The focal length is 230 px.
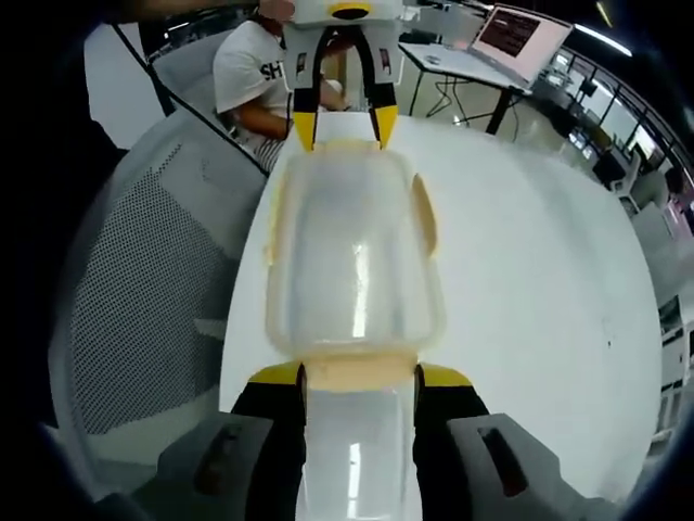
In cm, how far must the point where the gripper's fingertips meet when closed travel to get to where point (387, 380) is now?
1.8

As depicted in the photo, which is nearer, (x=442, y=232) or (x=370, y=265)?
(x=370, y=265)

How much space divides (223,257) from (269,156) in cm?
43.7

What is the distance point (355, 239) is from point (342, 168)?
8.0 centimetres

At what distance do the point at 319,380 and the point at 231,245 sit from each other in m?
0.223

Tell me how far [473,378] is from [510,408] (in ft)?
0.227

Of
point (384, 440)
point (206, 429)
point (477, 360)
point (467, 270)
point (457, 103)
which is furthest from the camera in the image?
point (457, 103)

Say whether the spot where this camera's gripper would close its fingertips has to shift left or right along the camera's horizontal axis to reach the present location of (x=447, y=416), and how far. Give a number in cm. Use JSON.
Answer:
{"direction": "right", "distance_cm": 2.1}

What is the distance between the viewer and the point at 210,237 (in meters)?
0.233

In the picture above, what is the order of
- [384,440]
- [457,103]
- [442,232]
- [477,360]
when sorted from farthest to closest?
1. [457,103]
2. [442,232]
3. [477,360]
4. [384,440]

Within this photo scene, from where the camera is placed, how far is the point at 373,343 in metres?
0.179

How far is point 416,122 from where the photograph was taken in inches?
16.02

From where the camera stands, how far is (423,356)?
0.207 metres

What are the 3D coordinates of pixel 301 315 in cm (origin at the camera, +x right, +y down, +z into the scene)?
(-4.5, 4.3, 18.4)

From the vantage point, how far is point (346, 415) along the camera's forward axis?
180 mm

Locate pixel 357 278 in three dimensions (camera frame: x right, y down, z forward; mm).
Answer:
(1, 12, 197)

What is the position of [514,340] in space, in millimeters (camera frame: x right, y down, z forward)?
(185, 90, 213)

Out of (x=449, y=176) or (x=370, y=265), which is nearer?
(x=370, y=265)

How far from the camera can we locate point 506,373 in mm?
195

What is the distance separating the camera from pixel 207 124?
0.203 metres

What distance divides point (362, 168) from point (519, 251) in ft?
0.803

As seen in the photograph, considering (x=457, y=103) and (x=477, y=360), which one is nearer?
(x=477, y=360)

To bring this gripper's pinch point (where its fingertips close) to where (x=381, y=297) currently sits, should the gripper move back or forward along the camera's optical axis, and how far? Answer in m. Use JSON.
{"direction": "forward", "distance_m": 0.064}

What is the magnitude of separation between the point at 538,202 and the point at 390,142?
0.301 meters

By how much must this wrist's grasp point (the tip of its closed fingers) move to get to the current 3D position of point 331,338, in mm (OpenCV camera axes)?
(-31, 4, 49)

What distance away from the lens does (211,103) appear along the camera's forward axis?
44.8 centimetres

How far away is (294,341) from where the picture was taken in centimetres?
17.8
